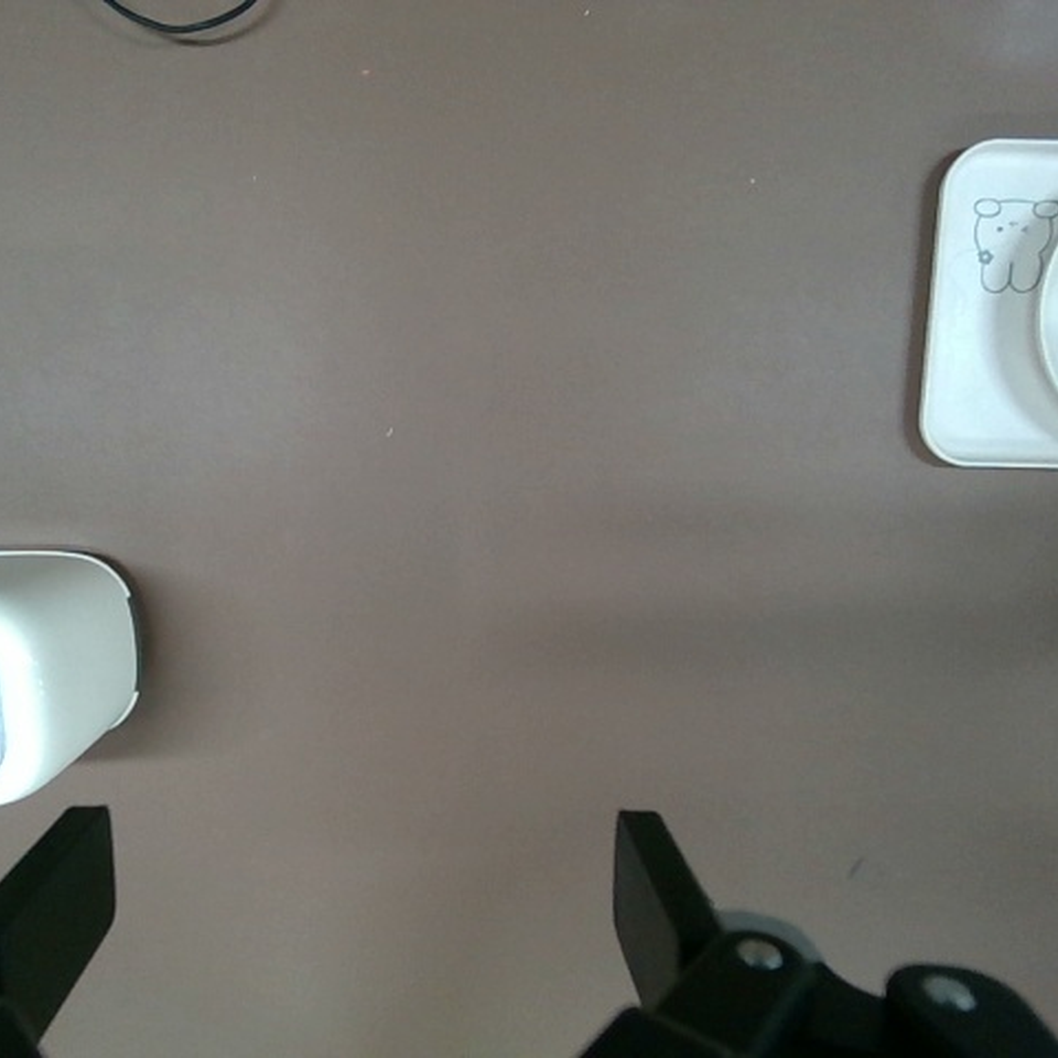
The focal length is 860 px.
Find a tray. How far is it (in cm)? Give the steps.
Location: (990, 406)
Edges: (1017, 142), (1017, 466)
Size in the image = 466 − 142 = 324 px
Real size ≈ 22.3 cm
Distance = focal length × real size ÷ size in the image = 860 × 22.3 ÷ 324 = 59.2 cm
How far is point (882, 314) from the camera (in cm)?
59.7
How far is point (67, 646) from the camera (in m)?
0.513
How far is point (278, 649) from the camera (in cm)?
62.5
